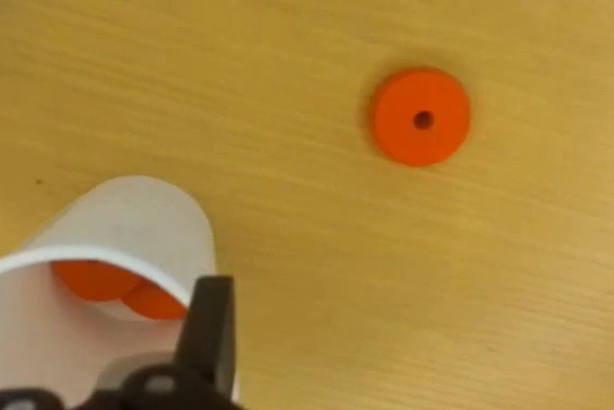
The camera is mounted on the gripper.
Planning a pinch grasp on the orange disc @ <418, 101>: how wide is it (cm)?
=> 3.6 centimetres
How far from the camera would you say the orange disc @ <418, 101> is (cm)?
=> 29.2 centimetres
